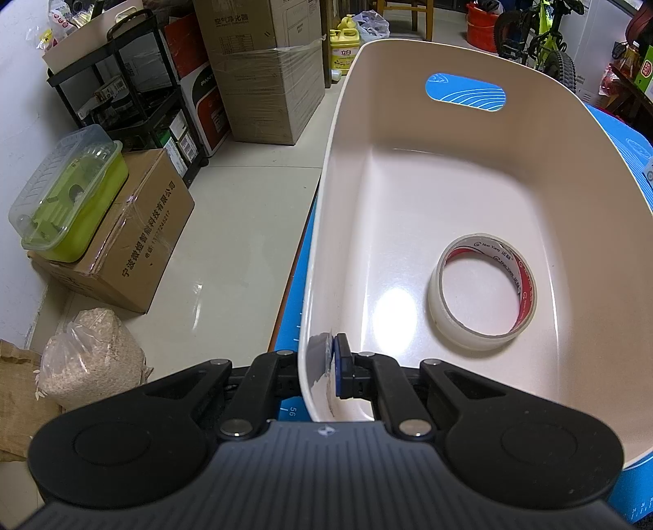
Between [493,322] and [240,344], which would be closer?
[493,322]

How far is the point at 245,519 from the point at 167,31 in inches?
38.40

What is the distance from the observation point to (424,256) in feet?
0.762

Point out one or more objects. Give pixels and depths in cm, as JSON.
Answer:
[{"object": "cream bin", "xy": [469, 135], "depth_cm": 26.5}, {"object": "tape roll", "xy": [483, 292], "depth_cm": 21.3}]

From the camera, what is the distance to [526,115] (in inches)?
8.81

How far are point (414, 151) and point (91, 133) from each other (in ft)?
2.441

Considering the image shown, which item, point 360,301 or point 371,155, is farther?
point 371,155

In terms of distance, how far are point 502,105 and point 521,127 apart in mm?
30

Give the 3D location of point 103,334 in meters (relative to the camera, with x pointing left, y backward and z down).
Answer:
(0.505, -0.537, 0.150)

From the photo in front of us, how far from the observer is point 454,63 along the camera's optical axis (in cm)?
21.1

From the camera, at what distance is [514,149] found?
0.257 m

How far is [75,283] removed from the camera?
0.620m

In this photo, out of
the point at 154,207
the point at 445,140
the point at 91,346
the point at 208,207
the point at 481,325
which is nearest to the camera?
the point at 481,325

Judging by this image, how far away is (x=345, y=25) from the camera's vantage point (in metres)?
1.162

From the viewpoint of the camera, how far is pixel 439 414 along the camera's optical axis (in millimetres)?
71

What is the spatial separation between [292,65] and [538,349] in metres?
0.934

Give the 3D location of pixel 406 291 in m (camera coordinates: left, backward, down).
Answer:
(-0.058, -0.218, 0.018)

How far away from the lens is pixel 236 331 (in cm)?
68.1
